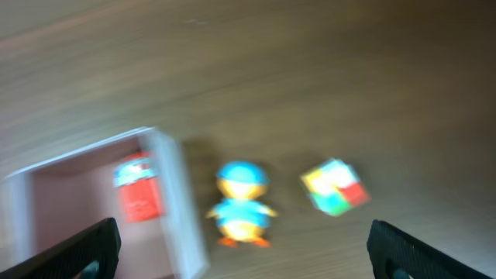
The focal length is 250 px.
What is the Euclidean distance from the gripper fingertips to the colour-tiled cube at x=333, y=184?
The gap is 23.8 cm.
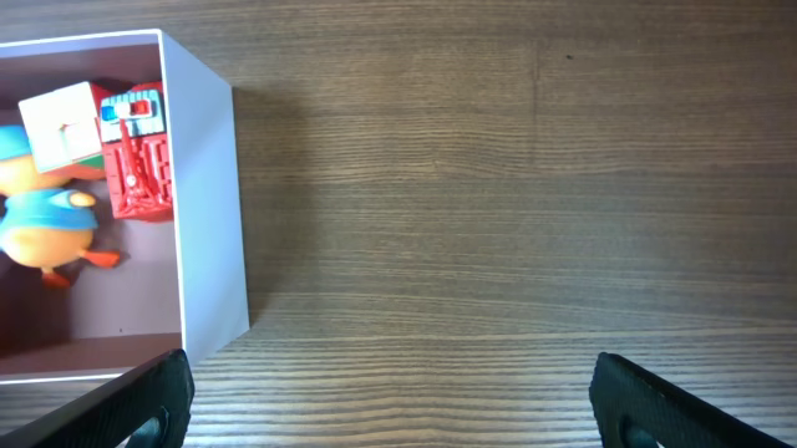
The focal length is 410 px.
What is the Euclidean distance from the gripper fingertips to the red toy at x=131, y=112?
The gap is 23.7 cm.
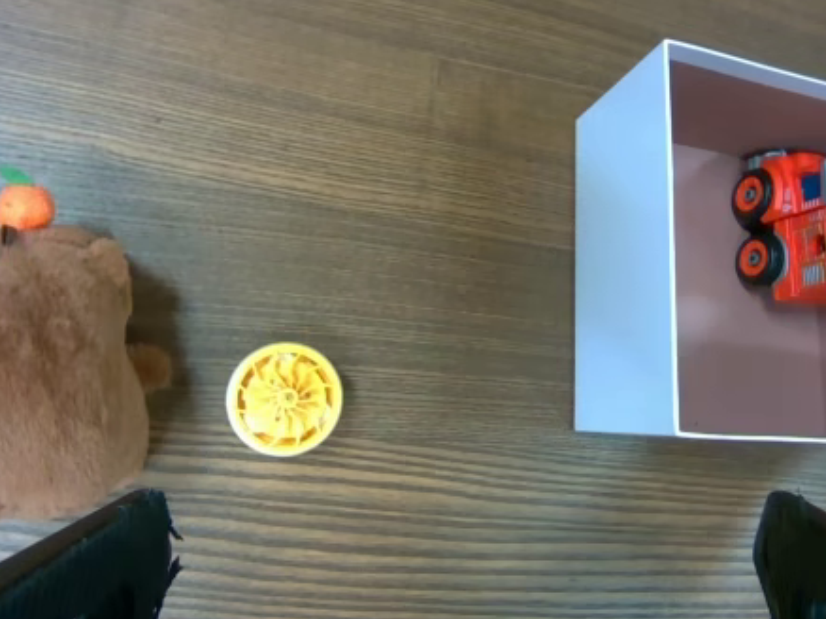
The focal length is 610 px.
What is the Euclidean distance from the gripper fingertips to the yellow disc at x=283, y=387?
The gap is 19.7 cm.
